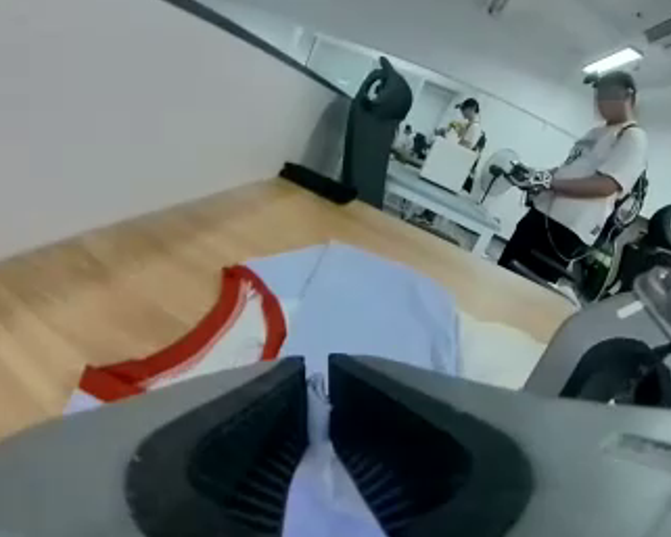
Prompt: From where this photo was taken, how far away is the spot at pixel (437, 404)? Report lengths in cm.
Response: 7.9 centimeters.

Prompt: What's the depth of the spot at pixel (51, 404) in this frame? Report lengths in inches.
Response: About 5.3 inches.

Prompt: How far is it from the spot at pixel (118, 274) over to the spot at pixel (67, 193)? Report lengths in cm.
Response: It comes to 8.6 centimeters.

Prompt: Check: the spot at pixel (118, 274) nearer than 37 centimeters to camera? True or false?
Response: True

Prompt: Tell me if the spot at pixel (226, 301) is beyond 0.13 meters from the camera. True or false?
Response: True

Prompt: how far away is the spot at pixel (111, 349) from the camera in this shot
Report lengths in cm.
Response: About 18.3 centimeters.

